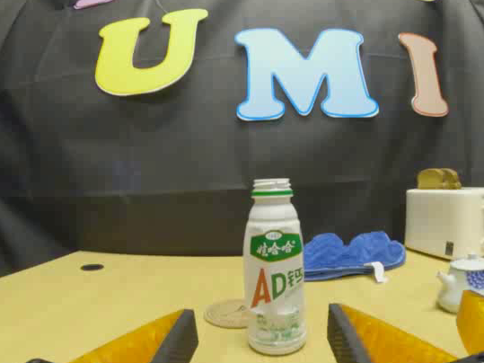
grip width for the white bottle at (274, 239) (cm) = 5.4
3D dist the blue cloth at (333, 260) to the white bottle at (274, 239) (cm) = 28.9
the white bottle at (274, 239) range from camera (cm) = 24.5
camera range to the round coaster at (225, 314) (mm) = 358
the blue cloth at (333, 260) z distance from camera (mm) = 487
